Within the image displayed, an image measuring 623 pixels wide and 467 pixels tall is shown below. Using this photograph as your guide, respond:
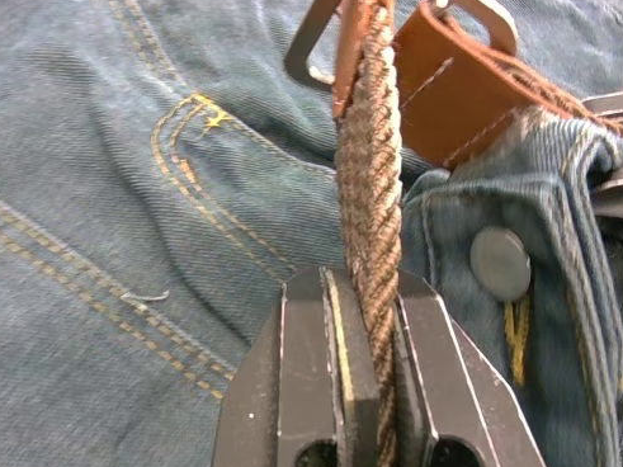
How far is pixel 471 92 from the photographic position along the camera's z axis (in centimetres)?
10.9

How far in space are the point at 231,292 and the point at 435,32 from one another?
0.295 ft

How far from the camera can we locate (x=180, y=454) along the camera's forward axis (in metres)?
0.126

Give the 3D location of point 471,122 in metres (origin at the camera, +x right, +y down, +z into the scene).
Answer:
(0.037, -0.026, 0.114)

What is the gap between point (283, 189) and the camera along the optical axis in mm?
169

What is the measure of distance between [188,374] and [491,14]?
117 millimetres

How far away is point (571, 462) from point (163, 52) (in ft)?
0.605

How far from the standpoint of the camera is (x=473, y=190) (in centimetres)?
10.7

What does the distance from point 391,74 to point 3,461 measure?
0.418ft

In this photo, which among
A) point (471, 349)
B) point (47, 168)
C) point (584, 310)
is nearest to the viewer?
point (471, 349)

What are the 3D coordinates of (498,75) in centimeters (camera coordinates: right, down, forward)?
(3.9, -3.3, 10.4)

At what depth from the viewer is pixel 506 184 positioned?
10.0 cm

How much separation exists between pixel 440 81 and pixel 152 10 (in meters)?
0.138

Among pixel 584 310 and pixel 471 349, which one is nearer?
pixel 471 349

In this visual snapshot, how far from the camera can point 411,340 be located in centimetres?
6.5

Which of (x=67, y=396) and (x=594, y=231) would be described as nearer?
(x=594, y=231)

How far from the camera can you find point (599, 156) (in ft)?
0.337

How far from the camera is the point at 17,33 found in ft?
0.602

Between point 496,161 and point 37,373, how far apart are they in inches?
5.04

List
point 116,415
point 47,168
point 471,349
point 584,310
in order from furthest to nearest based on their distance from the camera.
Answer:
point 47,168 > point 116,415 > point 584,310 > point 471,349

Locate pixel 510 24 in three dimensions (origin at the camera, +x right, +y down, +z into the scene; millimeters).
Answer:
(44, -46, 108)

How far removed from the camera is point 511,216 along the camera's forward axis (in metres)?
0.098

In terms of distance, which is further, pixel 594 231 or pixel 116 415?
pixel 116 415
